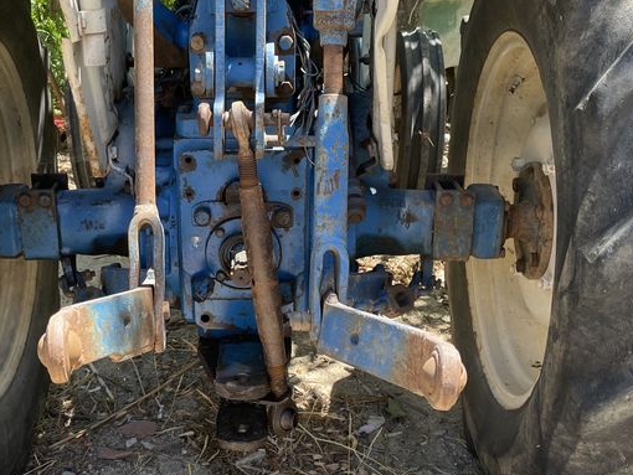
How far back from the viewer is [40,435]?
8.73ft

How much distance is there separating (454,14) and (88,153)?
3.02m

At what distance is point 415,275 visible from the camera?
2.54 meters

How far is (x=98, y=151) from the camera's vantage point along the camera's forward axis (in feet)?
6.94

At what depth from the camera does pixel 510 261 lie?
2.63 metres

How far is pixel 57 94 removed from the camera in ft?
14.6

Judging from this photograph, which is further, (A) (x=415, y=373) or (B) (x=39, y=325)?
(B) (x=39, y=325)

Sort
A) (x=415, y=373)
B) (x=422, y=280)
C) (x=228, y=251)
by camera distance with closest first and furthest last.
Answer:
(x=415, y=373), (x=228, y=251), (x=422, y=280)

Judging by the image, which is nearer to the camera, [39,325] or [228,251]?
[228,251]

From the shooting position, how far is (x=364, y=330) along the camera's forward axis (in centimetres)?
170

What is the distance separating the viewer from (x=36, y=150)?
2.70 m

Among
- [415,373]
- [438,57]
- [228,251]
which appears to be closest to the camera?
[415,373]

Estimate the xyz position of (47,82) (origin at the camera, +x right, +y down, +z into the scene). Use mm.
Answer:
(-831, -480, 2742)

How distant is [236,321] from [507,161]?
0.99 meters

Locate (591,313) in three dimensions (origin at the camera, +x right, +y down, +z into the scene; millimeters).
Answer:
(467, 129, 1597)

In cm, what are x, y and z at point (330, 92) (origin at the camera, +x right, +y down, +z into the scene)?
(3, -29, 183)

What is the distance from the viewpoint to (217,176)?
83.3 inches

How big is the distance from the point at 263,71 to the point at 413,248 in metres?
0.65

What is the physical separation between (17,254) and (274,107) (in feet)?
2.53

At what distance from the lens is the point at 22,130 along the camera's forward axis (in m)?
2.66

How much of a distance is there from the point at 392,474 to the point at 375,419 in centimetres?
28

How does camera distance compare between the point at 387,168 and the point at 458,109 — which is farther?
the point at 458,109

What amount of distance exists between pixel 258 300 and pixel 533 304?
0.91 m
